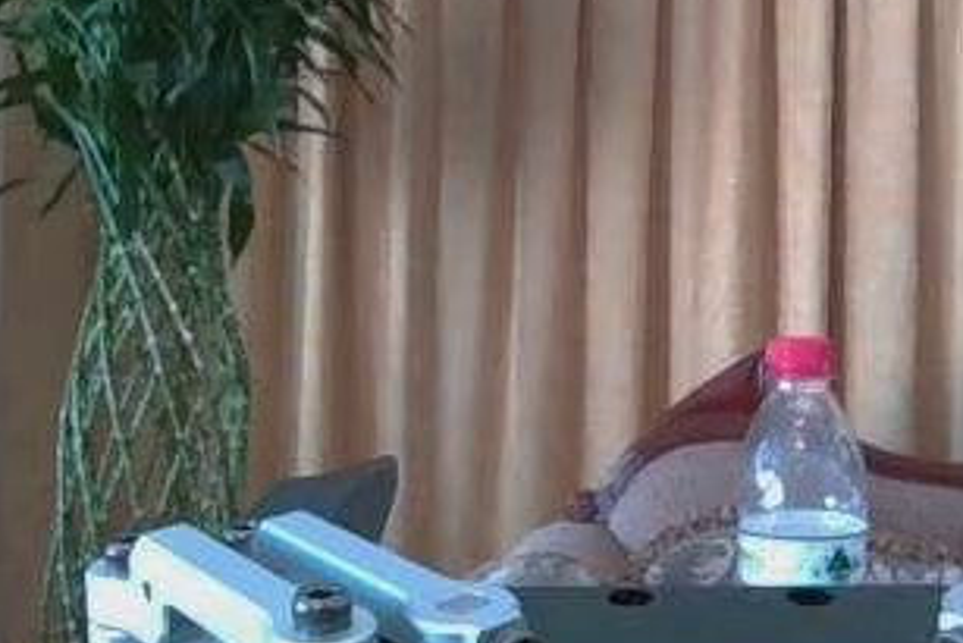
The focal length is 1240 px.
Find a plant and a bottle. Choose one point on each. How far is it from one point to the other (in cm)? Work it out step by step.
Plant: at (174, 7), depth ≈ 193.8 cm
Bottle: at (801, 509), depth ≈ 57.3 cm
Difference across the image ≈ 91.0 cm
Depth difference = 193.8 - 57.3 = 136.5 cm
Total distance = √(difference across the image² + depth difference²) = √(91.0² + 136.5²) = 164.1 cm
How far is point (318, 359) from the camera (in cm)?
265.9
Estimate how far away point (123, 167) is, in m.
1.982
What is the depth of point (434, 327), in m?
2.651
